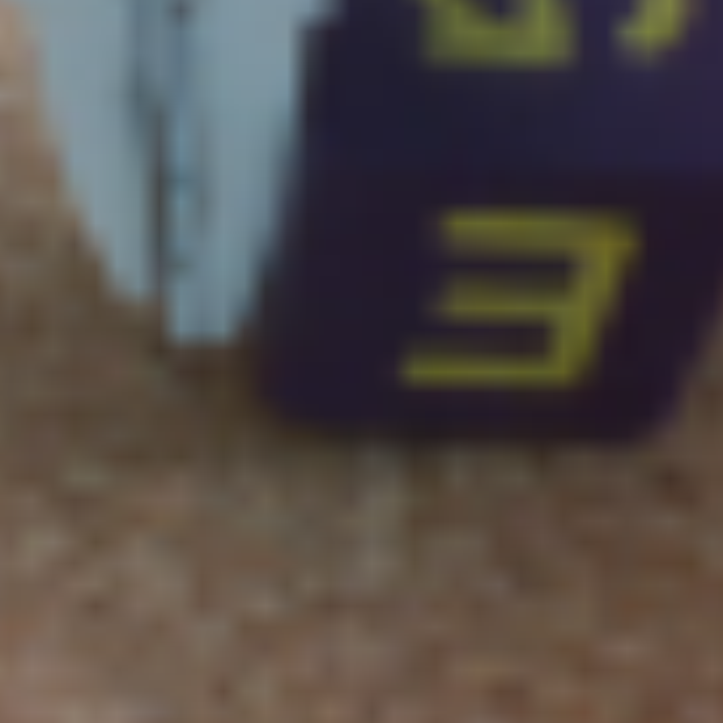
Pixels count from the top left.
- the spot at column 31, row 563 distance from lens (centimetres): 17.9
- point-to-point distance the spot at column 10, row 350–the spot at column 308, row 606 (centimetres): 3.5
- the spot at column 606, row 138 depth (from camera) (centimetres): 16.5
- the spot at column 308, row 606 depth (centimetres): 17.8
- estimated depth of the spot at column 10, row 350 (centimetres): 19.1
